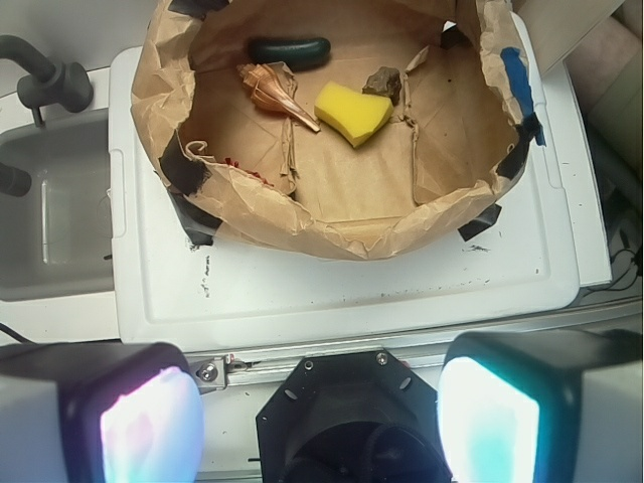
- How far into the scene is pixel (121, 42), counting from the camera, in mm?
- Close to 310 millimetres.
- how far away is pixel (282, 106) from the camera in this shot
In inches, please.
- 11.0 inches.
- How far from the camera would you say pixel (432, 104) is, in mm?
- 290 millimetres or so.
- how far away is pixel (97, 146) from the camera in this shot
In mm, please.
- Around 347 millimetres.
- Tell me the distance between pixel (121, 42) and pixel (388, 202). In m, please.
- roughly 0.304 metres
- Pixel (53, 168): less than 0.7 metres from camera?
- yes
